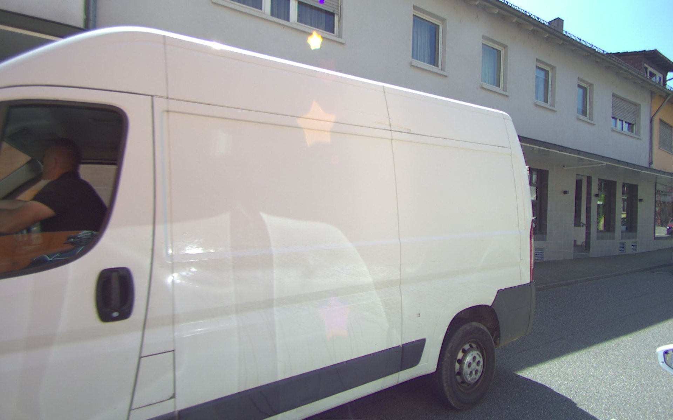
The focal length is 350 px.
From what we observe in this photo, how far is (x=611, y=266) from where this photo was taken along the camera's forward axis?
1007 centimetres

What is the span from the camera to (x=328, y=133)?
214cm

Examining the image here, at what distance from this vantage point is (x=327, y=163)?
83.4 inches

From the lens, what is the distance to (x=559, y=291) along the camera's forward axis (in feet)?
23.4

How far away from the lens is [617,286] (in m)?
7.62

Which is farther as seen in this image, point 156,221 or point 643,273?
point 643,273

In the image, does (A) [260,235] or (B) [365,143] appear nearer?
(A) [260,235]

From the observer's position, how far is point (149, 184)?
2.04 metres

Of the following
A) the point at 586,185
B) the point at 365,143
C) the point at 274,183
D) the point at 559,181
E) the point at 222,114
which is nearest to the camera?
the point at 222,114

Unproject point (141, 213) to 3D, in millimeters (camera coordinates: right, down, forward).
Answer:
(-1054, 5, 1841)

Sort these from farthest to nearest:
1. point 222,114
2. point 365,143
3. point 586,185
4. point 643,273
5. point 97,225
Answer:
point 586,185
point 643,273
point 365,143
point 222,114
point 97,225

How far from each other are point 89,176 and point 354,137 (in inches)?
56.8

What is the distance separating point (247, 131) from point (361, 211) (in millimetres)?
850

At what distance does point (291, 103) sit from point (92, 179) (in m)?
1.07

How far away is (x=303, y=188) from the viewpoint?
2.04 m

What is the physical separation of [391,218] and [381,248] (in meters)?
0.22

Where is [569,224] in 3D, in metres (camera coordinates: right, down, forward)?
(8.50, 0.41, 12.70)

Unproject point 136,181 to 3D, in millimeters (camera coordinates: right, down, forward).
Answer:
(-1193, -178, 2034)

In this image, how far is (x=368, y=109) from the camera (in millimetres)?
2351

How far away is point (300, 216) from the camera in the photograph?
199 centimetres

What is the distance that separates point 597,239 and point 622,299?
7787mm

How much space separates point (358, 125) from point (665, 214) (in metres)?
22.9

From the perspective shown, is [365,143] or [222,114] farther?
[365,143]
